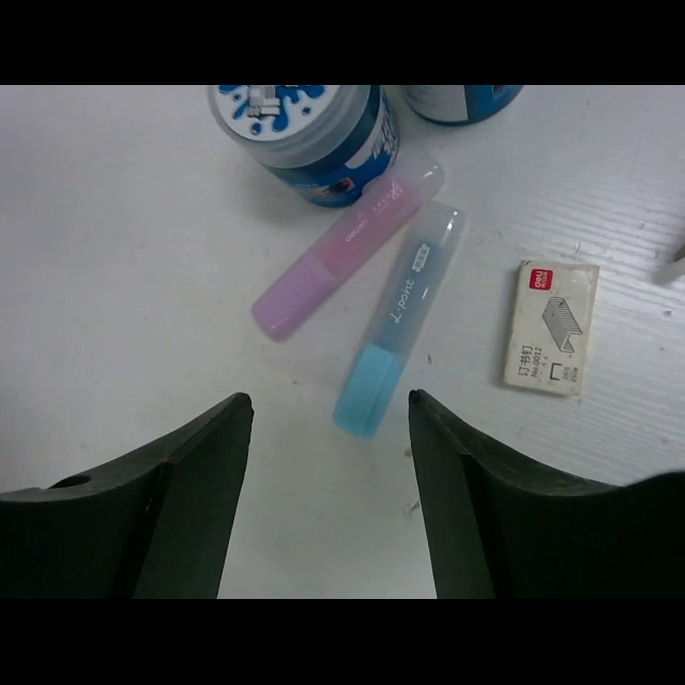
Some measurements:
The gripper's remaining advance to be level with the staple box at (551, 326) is 4 cm.
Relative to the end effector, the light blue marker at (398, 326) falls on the right.
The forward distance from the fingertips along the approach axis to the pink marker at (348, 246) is 9 cm.
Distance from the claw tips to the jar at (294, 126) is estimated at 10 cm.
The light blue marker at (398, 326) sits 20 cm from the camera.
